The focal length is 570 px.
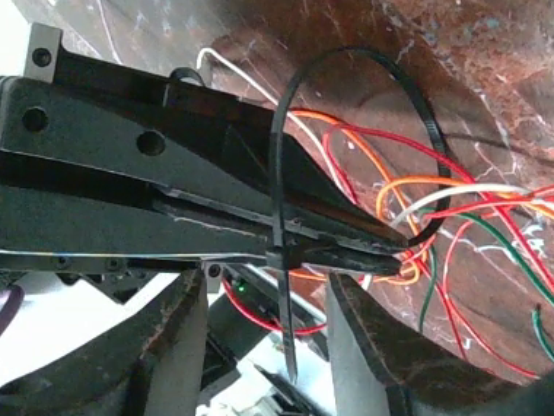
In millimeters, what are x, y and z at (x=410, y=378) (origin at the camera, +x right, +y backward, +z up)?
(18, -75, -22)

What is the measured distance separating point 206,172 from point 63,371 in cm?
9.4

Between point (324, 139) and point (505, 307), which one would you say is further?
point (324, 139)

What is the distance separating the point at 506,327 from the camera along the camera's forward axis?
0.232 metres

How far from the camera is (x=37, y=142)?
6.35 inches

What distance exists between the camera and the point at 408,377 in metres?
0.076

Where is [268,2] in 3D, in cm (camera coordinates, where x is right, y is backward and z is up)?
(-0.3, -20.6, 7.4)

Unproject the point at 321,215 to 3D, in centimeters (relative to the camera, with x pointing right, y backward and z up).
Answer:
(1.2, -16.1, -0.2)

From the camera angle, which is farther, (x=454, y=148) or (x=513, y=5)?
(x=454, y=148)

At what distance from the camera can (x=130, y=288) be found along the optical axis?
1.063ft

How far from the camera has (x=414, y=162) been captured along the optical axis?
0.663 ft

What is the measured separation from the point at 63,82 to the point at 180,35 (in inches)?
4.80

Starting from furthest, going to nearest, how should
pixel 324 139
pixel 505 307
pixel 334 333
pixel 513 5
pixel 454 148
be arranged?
1. pixel 324 139
2. pixel 505 307
3. pixel 454 148
4. pixel 513 5
5. pixel 334 333

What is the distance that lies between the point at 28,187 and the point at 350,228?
3.69 inches

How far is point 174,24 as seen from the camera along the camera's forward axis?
0.294m

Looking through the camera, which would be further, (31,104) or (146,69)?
(146,69)

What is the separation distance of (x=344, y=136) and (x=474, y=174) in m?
0.064

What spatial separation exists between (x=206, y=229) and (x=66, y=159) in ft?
0.148

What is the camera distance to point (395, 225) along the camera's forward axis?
23.0 centimetres

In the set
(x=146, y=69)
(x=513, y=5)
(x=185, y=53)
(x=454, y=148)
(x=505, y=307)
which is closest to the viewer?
(x=513, y=5)

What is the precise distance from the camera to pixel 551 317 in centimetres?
20.0

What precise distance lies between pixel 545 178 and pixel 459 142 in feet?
0.092

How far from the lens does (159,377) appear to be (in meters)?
0.087
